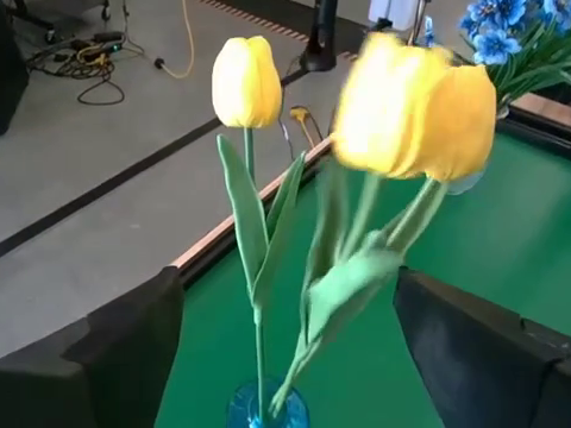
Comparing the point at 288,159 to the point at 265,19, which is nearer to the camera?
the point at 288,159

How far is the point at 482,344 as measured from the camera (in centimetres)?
7.3

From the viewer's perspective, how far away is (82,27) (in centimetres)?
283.8

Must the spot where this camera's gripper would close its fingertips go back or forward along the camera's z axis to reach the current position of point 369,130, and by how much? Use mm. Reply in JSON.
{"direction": "forward", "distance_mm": 51}

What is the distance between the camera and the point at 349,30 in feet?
10.13

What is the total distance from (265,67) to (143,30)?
10.593 ft

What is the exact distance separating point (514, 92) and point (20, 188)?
1954 mm

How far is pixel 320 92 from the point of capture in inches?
96.36

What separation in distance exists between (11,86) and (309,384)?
2.52 meters

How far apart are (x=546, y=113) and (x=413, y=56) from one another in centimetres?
73.8

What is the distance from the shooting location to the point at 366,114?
0.527 feet

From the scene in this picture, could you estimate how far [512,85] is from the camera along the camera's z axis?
446 millimetres

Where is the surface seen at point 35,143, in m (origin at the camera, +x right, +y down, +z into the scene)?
(-1.327, -0.375, 1.935)

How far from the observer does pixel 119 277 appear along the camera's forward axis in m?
1.43

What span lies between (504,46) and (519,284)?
28.7 cm

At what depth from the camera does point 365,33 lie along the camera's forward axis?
3022 millimetres

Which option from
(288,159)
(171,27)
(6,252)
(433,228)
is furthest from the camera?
(171,27)

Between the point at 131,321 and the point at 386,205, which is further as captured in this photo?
the point at 386,205

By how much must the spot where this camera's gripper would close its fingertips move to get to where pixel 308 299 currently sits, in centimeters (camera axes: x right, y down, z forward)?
(1.1, 2.9, 11.5)

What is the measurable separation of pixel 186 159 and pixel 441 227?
1577 millimetres

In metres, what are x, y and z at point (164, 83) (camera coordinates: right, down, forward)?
(-0.776, -0.833, 2.415)

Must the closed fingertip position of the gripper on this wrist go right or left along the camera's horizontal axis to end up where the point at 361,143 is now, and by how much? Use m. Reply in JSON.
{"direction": "right", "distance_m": 0.029}

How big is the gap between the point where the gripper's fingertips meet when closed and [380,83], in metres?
0.09

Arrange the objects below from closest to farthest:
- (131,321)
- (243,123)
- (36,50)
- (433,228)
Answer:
(131,321), (243,123), (433,228), (36,50)

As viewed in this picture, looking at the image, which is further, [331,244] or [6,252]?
[6,252]

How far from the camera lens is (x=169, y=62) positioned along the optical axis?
2597 millimetres

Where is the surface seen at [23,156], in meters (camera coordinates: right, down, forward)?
(-1.337, -0.294, 1.855)
